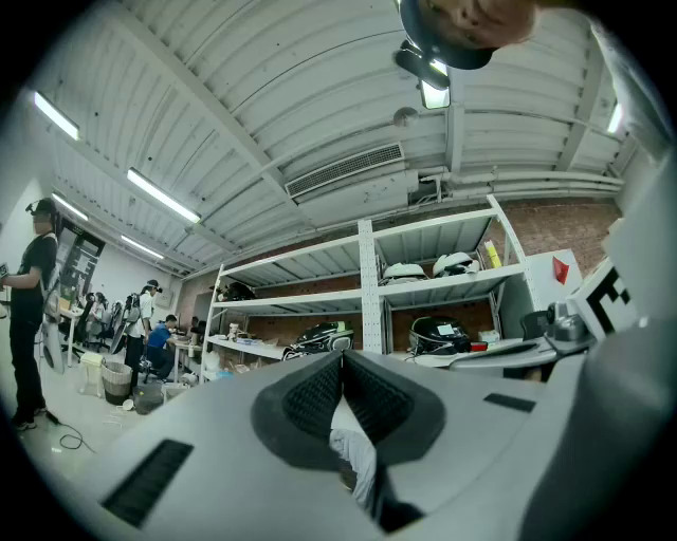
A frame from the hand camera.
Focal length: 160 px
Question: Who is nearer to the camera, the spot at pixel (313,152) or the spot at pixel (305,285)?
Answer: spot at pixel (313,152)

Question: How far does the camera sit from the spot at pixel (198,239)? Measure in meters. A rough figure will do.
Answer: 2.9

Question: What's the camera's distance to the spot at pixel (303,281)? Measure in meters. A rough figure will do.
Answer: 2.0

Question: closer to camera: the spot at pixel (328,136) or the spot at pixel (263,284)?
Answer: spot at pixel (328,136)

